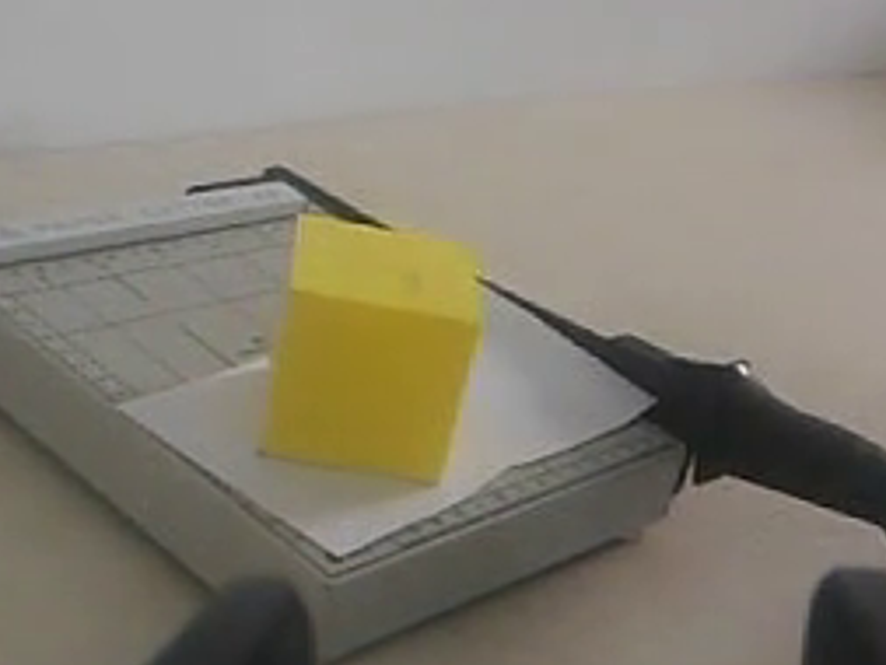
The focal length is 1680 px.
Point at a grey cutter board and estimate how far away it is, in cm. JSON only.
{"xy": [82, 299], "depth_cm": 59.8}
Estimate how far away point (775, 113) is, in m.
1.145
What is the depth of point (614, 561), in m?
0.602
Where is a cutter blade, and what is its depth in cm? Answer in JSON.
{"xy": [779, 442], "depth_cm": 59.1}
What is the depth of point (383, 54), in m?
0.927
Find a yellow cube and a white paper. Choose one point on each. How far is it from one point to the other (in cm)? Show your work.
Yellow cube: pixel (376, 348), depth ≈ 52.2 cm
White paper: pixel (541, 393), depth ≈ 62.0 cm
Offset across the image ≈ 5.4 cm
Depth offset = 62.0 - 52.2 = 9.8 cm
Total distance = sqrt(offset across the image^2 + depth offset^2) = sqrt(5.4^2 + 9.8^2) = 11.2 cm
